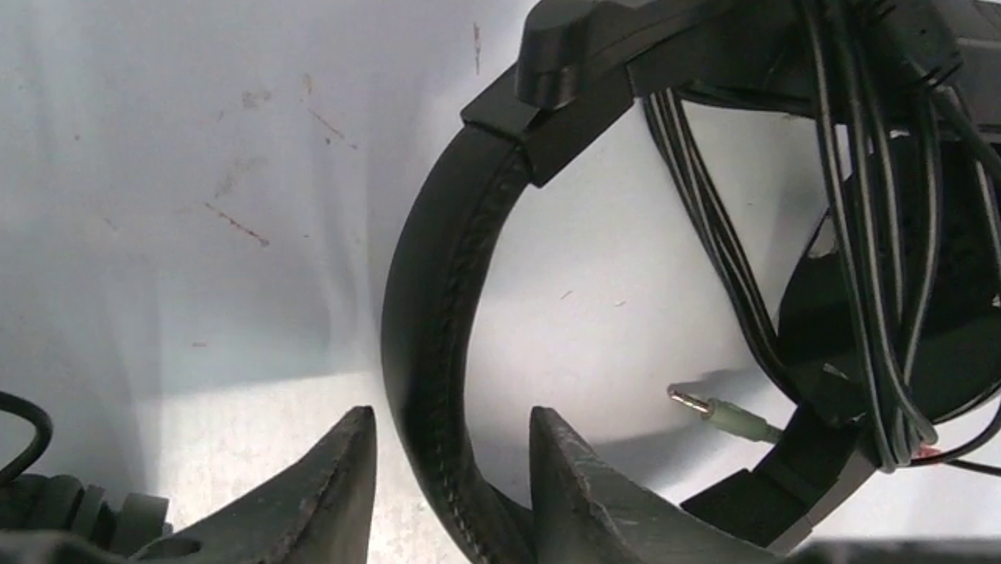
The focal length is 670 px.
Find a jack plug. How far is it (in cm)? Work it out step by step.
Location: (719, 413)
Opposite edges: (669, 391), (776, 439)
Size in pixels = sqrt((776 - 669)^2 + (439 - 391)^2) = 117 px
True size: about 3.9 cm
Distance from the camera = focal length * true size / size in pixels = 670 * 3.9 / 117 = 22.3 cm
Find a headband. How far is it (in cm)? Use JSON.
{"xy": [438, 310], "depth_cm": 12.6}
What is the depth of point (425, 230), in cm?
12.8
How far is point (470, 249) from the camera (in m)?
0.124
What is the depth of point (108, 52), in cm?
12.3
